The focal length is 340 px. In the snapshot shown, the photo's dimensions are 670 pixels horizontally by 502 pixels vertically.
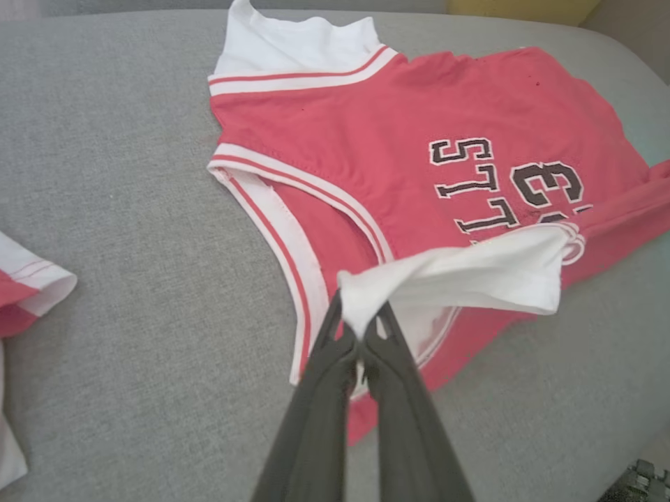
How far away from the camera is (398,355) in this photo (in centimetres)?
7.5

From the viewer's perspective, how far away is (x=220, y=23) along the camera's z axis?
0.299 m

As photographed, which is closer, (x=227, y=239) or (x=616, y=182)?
(x=227, y=239)

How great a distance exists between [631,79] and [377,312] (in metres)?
0.639

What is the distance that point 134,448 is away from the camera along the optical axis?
0.505 ft

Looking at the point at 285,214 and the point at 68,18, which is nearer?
the point at 285,214

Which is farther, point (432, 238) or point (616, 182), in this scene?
point (616, 182)

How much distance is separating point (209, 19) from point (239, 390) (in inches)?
11.90

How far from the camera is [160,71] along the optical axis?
253 millimetres

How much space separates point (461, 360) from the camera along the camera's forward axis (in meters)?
0.204

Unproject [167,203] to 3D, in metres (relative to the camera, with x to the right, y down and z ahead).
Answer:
(-0.097, -0.028, 0.206)

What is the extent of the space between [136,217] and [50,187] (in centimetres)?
4.9

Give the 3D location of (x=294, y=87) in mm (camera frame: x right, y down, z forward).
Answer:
(-29, -121, 259)

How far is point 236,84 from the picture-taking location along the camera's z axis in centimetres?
24.6

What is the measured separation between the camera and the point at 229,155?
0.214 metres

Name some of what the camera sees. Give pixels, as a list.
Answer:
- white sleeve (470,275)

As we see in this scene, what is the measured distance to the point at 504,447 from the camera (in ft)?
0.652

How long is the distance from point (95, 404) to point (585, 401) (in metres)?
0.303
